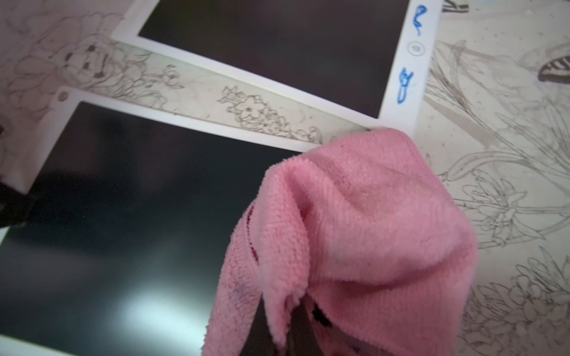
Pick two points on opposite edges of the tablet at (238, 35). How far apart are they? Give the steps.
True size ≈ 26.7 cm
Endpoints: (125, 16), (428, 67)
Size in pixels = √((428 − 125)² + (67 − 16)²) = 307 px
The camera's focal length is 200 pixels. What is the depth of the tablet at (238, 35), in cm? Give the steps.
Distance = focal length × true size / size in pixels = 200 × 26.7 / 307 = 17.4 cm
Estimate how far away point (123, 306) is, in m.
0.120
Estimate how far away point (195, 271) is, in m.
0.125
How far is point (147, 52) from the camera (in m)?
0.171
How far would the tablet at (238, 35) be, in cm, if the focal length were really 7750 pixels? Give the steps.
Distance = focal length × true size / size in pixels = 7750 × 26.7 / 307 = 674.0 cm
